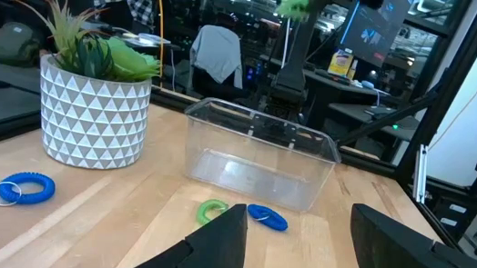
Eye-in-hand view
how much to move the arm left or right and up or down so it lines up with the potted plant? Left: 23.0 cm; up: 4.0 cm
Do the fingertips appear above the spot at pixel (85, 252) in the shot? Yes
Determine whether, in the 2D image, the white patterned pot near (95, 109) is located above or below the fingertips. Above
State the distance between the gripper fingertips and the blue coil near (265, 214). 31.4 cm
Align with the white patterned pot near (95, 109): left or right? Left
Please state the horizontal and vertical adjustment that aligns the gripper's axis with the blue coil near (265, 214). Left: 2.4 cm; down: 15.1 cm
